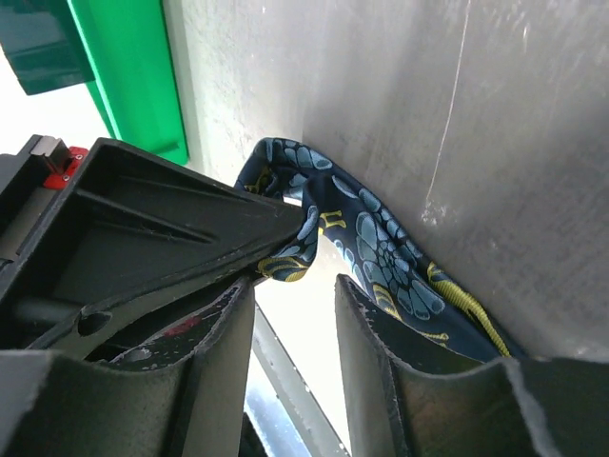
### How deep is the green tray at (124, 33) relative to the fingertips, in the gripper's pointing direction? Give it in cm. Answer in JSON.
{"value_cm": 20.7}

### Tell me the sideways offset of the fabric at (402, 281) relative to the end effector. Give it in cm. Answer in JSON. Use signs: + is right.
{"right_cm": 3.8}

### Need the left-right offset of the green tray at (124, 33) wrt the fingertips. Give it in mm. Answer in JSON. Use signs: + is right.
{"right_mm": -129}

